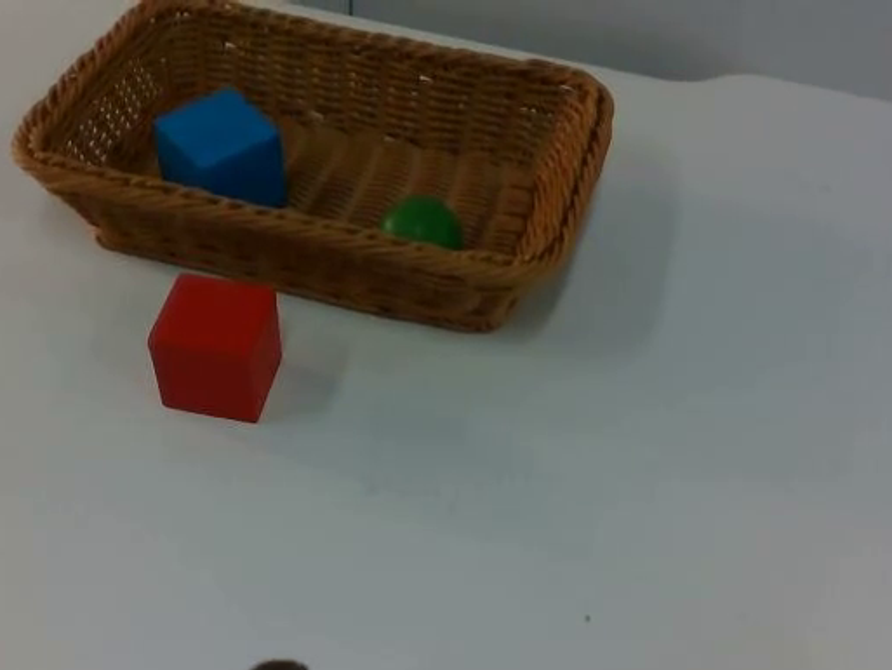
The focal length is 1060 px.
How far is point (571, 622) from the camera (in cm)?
45.1
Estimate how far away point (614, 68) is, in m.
0.754
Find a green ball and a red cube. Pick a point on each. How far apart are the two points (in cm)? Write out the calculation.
Green ball: at (425, 218), depth ≈ 53.8 cm
Red cube: at (216, 348), depth ≈ 48.2 cm
Gap across the image ≈ 12.2 cm
Depth gap = 53.8 - 48.2 = 5.6 cm
Straight-line distance = sqrt(gap across the image^2 + depth gap^2) = sqrt(12.2^2 + 5.6^2) = 13.4 cm
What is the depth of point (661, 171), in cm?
64.6
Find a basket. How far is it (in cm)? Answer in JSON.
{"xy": [385, 117], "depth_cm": 64.1}
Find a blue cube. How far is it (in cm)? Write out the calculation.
Pixel: (219, 147)
Edge pixels: (158, 157), (281, 144)
Apparent span = sqrt((281 - 158)^2 + (157 - 144)^2) = 124 px
Real span ≈ 6.6 cm
Depth = focal length * real span / apparent span = 1060 * 6.6 / 124 = 56.4 cm
